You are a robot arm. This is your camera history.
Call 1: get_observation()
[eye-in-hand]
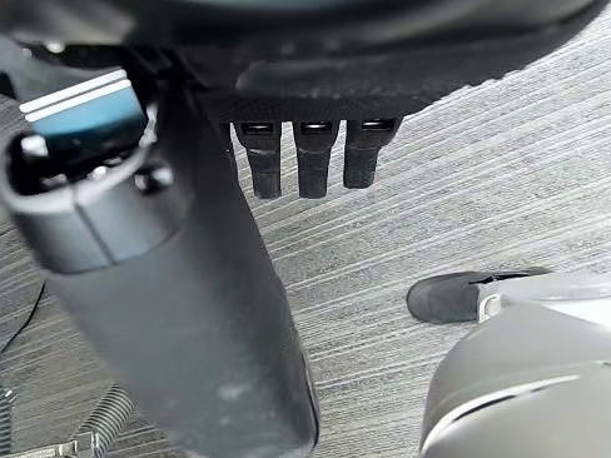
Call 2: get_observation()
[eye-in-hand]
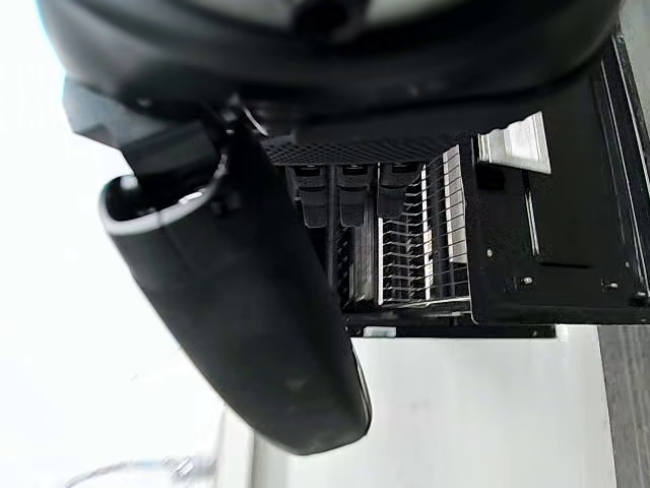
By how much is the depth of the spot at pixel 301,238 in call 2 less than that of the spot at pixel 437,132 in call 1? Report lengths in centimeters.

56.4 cm

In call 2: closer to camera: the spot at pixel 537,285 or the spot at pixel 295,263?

the spot at pixel 295,263

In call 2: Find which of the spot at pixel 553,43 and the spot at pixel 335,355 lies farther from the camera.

the spot at pixel 335,355

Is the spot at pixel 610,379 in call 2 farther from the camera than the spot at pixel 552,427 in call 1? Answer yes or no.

yes

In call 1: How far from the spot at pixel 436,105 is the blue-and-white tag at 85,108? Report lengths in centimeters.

roughly 65.4 cm

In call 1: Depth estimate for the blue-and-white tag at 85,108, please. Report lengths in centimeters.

roughly 5.3 cm

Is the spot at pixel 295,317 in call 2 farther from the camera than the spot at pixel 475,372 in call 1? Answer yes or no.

no

